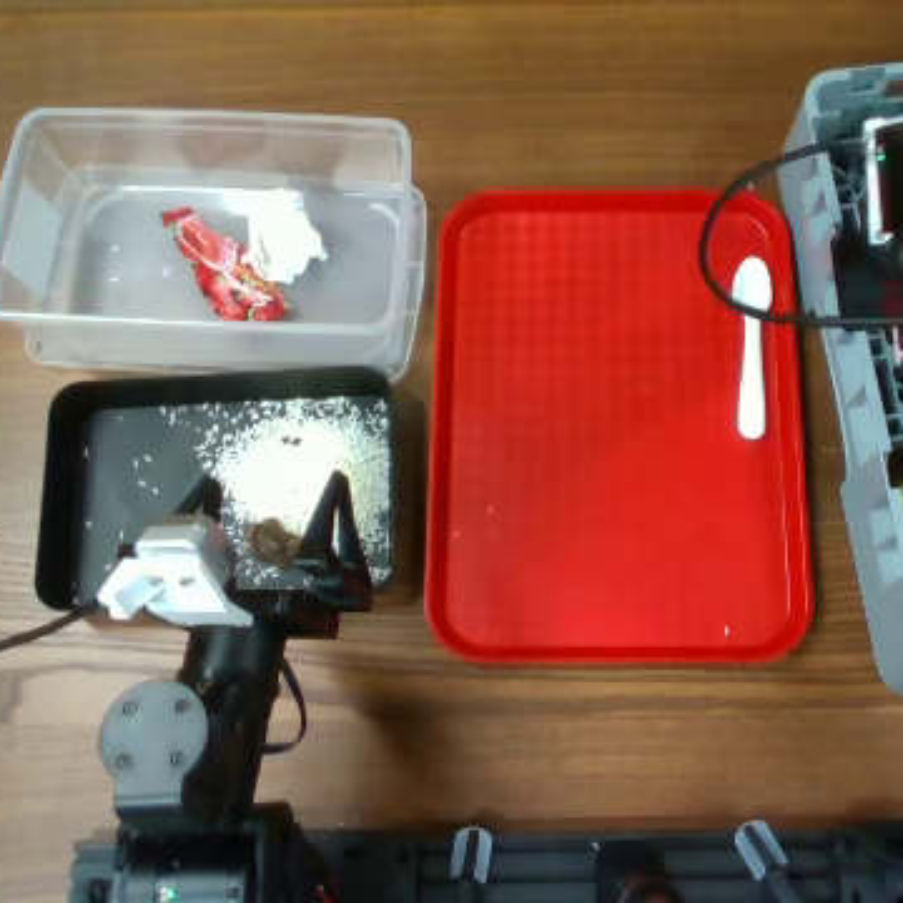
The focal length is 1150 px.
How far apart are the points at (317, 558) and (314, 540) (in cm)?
1.6
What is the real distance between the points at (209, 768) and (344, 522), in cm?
18.0
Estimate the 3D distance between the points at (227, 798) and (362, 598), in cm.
13.9
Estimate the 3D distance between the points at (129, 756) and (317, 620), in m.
0.145
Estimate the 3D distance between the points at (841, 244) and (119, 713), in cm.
51.6
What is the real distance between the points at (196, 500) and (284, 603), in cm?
12.4
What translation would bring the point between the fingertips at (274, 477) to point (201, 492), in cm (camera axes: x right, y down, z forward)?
-4.9, 1.0, 0.4
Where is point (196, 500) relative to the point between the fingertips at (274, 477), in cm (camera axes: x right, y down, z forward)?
-5.1, 1.5, -0.1
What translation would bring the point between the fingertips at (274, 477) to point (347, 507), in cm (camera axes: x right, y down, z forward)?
5.1, 1.9, -1.8
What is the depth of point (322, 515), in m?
0.703
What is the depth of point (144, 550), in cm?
71.6
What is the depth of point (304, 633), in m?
0.717
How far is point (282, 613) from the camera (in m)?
0.676
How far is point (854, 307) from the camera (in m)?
0.763
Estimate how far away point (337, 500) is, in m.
0.720
